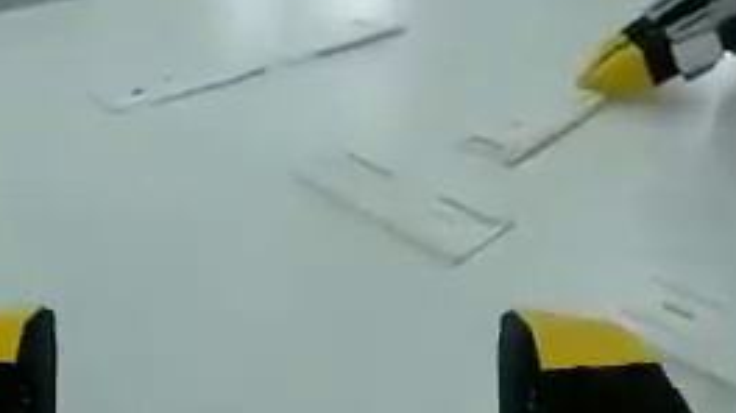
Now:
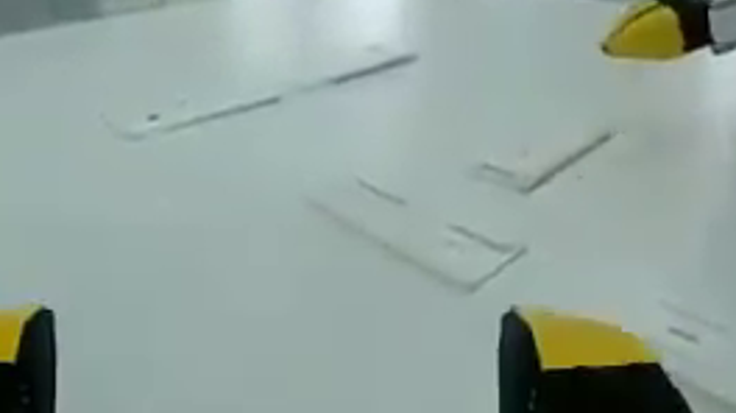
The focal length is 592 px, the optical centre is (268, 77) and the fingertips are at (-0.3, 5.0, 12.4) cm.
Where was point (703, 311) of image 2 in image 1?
[699, 288]
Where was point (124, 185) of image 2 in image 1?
[110, 162]
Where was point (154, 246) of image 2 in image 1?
[142, 224]
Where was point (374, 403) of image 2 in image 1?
[363, 382]
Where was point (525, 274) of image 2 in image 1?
[514, 248]
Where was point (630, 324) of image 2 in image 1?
[627, 315]
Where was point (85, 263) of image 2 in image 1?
[76, 246]
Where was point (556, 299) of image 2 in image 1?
[553, 295]
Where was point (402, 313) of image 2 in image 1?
[390, 289]
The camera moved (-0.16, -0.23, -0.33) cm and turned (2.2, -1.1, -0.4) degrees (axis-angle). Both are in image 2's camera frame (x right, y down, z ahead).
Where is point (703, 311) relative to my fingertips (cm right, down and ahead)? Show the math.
Match in image 1: (699, 288)
Lens distortion: too large to triangulate
Estimated depth: about 17.1 cm
Right of the camera: about 17.1 cm
Down from the camera: about 9.2 cm
From the fingertips = (right, down, depth) - fingertips = (17.1, 9.2, 17.1) - (-0.3, 5.0, 12.4) = (17.4, 4.2, 4.7) cm
Would the fingertips close on that exact spot? no
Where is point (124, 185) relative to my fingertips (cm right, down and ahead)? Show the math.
Match in image 1: (110, 162)
Lens distortion: small
Corrected for the turn = (110, 162) rotated by (-2.2, 1.1, 0.4) degrees = (121, 184)
Parallax in x = 121 - 124 = -3 px, too small to triangulate
Estimated depth: about 36.1 cm
Right of the camera: about -9.1 cm
Down from the camera: about 6.8 cm
From the fingertips = (right, down, depth) - fingertips = (-9.1, 6.8, 36.1) - (-0.3, 5.0, 12.4) = (-8.8, 1.8, 23.7) cm
Would the fingertips close on that exact spot? no
